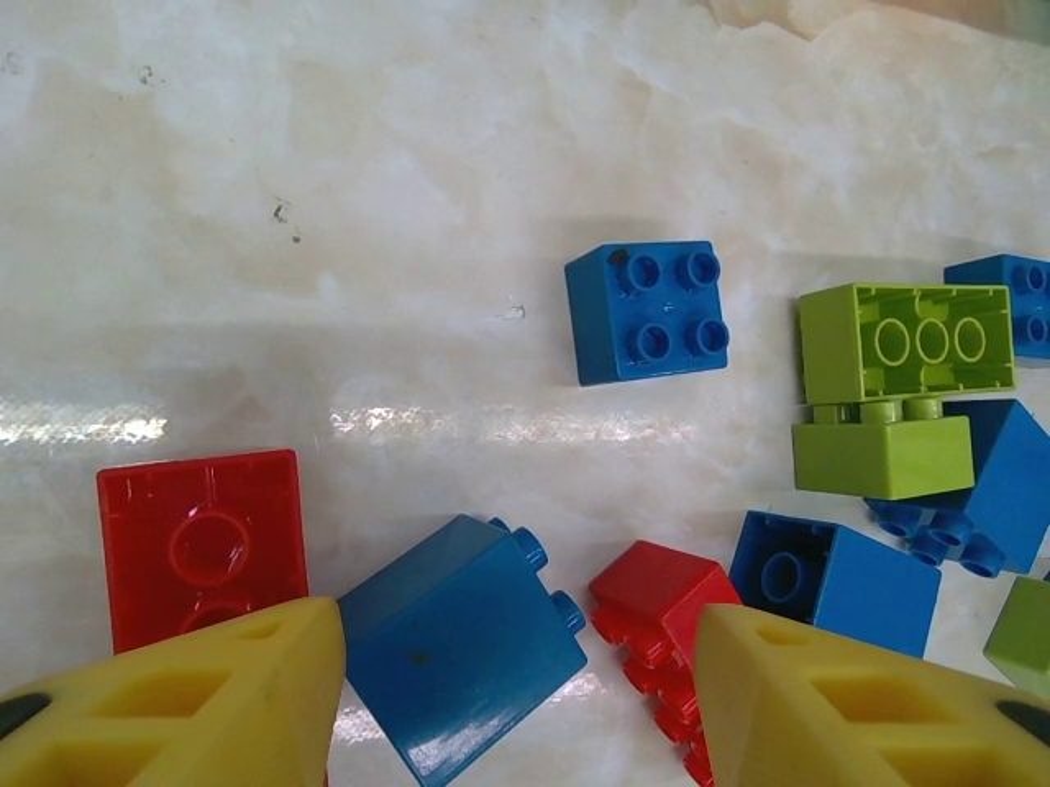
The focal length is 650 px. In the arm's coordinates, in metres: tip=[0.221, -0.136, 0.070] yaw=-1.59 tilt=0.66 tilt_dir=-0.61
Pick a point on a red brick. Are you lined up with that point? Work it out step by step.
Red brick: at (665, 632)
Going straight down, the gripper lands at: (461, 595)
Error right in the picture ≈ 0.045 m
Error up in the picture ≈ -0.011 m
Picture right, in the arm's axes = (cos(yaw), sin(yaw)) = (cos(-1.59), sin(-1.59)) = (-0.019, -1.000)
Picture up, in the arm's axes = (-sin(yaw), cos(yaw)) = (1.000, -0.019)
Move = error right × picture right + error up × picture up = 0.045 × (-0.019, -1.000) + (-0.011) × (1.000, -0.019) = (-0.012, -0.045) m
New position = tip + move = (0.221, -0.136) + (-0.012, -0.045) = (0.209, -0.181) m
Length of the move = √((-0.012)² + (-0.045)²) = 0.047 m
Lined up (within 0.02 m)? 0.047 ≥ 0.02, so no
